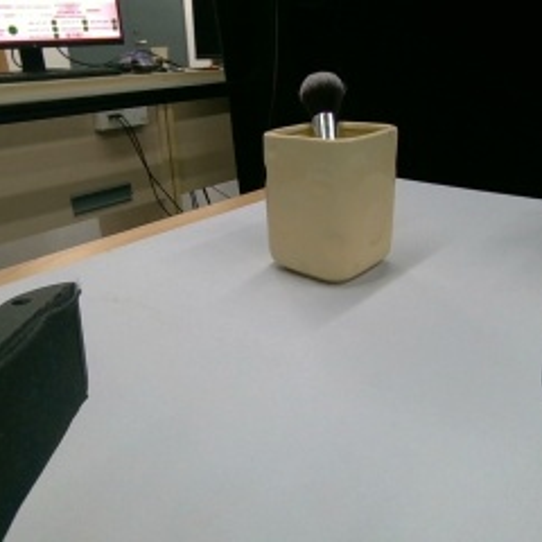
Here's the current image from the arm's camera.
The real width of the cup at (330,199) is roughly 9 cm.
The image puts the monitor at (23,21) at a depth of 156 cm.
The cup at (330,199) lies at roughly 35 cm from the camera.
Judging by eye, the brush at (321,102) is 40 cm from the camera.
The 3D distance between the monitor at (23,21) and the brush at (321,102) comes to 157 cm.
